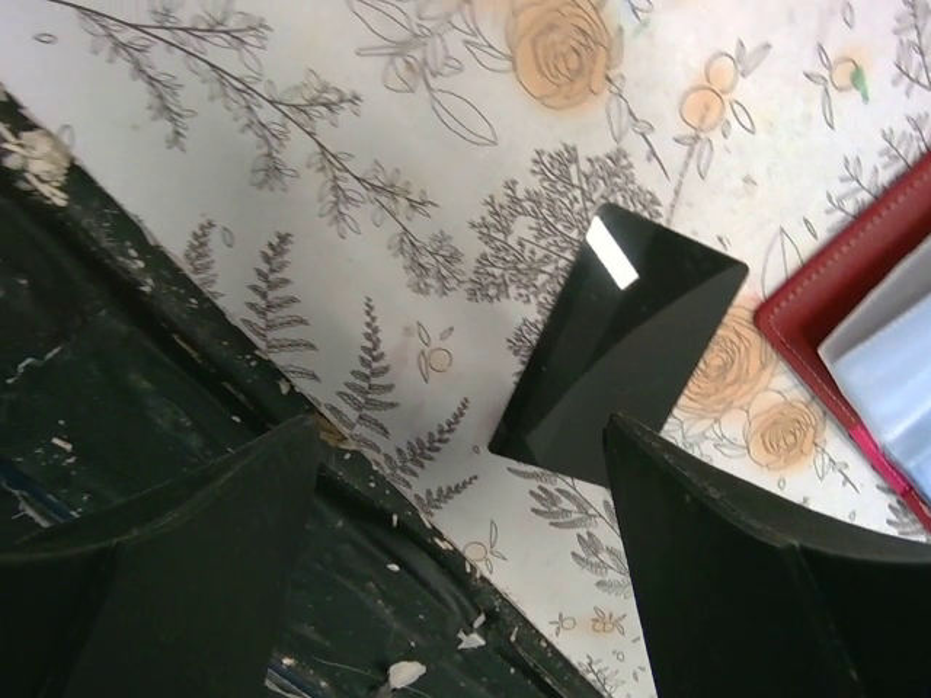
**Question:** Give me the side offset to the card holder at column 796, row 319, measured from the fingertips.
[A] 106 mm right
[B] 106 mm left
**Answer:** [A] 106 mm right

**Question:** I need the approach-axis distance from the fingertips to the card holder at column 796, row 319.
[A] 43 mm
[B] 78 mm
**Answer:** [A] 43 mm

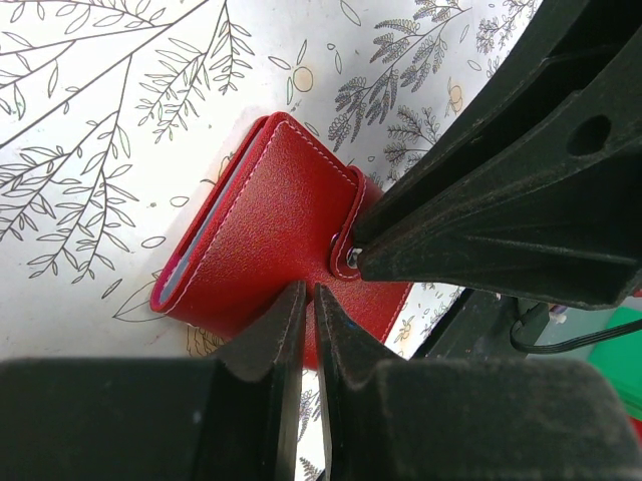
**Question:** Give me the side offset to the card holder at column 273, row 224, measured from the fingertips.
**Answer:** 12 mm left

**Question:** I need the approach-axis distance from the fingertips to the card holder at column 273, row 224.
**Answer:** 10 mm

